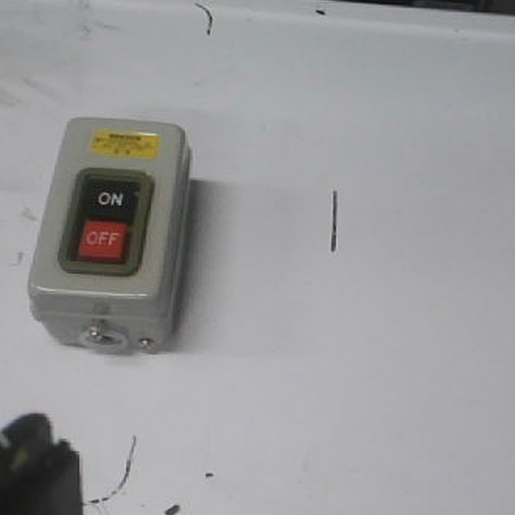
Operator: What would you say the width of the grey switch box at <111, 240> is in mm?
Robot: 60 millimeters.
